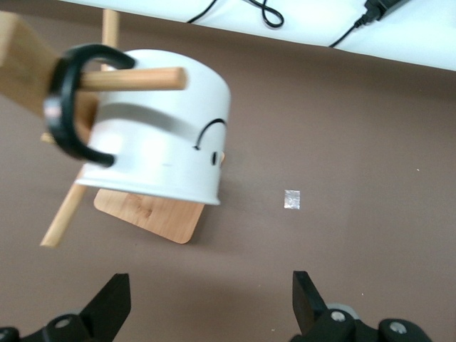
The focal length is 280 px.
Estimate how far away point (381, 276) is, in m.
0.416
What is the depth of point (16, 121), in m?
0.457
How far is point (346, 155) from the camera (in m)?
0.454
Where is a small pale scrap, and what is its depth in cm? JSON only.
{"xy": [292, 195], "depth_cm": 43.9}
